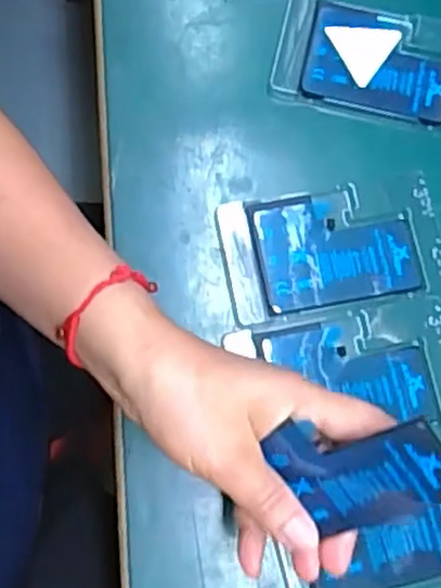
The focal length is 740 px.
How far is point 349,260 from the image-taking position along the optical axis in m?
0.437

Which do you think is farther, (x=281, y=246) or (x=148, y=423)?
(x=281, y=246)

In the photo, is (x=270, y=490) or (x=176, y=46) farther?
(x=176, y=46)

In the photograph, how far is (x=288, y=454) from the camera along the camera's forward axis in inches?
13.60

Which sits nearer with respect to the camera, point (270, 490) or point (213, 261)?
point (270, 490)

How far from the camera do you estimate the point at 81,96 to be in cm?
127.9

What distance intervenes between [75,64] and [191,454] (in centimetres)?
107.3

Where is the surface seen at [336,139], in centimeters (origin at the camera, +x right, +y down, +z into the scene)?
(7.0, -9.5, 45.0)

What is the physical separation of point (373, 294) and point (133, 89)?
195 mm

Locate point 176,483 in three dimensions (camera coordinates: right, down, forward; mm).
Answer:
(-25, 103, 422)

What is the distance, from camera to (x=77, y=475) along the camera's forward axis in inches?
24.45

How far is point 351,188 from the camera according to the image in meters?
0.442

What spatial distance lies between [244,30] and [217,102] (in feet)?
0.165

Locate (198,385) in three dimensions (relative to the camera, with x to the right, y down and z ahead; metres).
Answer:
(-0.010, 0.039, 0.328)

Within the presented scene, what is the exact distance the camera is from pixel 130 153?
45.0 centimetres

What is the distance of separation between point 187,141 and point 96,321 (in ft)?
0.499

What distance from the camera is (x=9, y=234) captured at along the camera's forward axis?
36.8cm

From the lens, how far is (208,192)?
445 millimetres

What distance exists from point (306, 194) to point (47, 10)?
3.115ft

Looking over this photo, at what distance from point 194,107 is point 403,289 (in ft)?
0.547

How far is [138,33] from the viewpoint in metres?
0.466
